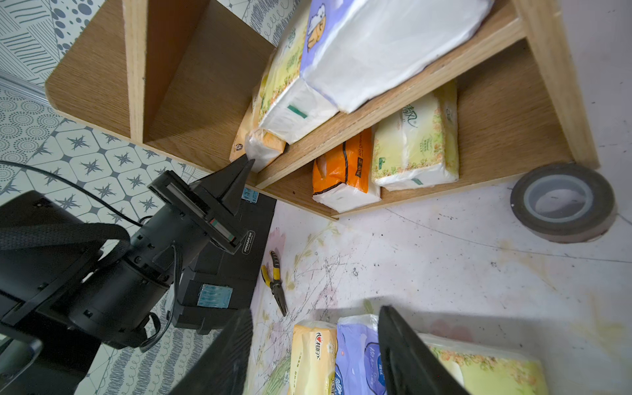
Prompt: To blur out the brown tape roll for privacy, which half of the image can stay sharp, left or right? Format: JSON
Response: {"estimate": "left"}

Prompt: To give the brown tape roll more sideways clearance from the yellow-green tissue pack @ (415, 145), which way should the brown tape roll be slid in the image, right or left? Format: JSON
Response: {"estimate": "right"}

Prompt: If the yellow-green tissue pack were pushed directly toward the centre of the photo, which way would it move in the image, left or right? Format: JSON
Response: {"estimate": "left"}

